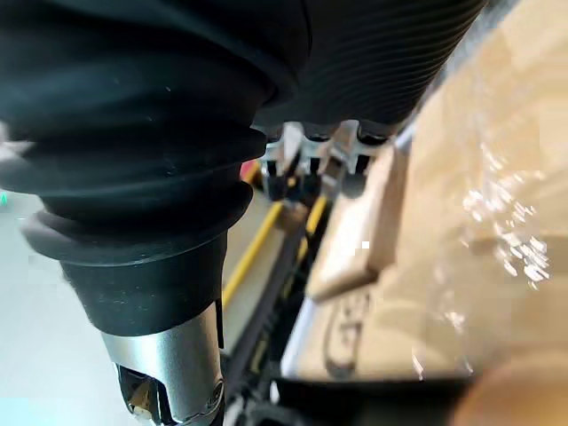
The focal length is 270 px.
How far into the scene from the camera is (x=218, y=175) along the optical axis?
61 mm

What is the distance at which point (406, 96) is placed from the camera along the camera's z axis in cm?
8.0

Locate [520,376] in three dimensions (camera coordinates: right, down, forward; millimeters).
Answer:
(104, 65, 116)

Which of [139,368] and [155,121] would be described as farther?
[139,368]

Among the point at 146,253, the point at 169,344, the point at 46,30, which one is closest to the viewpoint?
the point at 46,30

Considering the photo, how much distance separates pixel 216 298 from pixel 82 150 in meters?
0.054

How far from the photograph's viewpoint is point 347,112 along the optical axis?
0.086 metres

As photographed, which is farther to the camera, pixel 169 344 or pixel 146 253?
pixel 169 344

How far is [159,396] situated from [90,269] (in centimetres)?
5.1

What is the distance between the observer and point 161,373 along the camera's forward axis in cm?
8.0

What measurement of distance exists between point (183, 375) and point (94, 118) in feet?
0.251

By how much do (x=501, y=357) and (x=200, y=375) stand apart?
137 millimetres

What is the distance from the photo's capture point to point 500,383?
122 millimetres

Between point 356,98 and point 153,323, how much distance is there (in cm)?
8.5

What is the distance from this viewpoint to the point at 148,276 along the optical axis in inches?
2.50

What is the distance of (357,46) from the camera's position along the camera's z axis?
6.3 cm

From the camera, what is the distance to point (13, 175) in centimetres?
4.4

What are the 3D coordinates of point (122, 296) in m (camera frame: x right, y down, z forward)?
(-0.038, 0.017, 0.065)

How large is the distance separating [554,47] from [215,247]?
0.806 feet

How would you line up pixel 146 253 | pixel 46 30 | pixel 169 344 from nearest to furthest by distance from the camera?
pixel 46 30 < pixel 146 253 < pixel 169 344

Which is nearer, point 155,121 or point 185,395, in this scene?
point 155,121

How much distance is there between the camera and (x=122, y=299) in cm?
6.6

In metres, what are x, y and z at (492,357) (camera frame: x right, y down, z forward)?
(0.103, 0.064, 0.131)
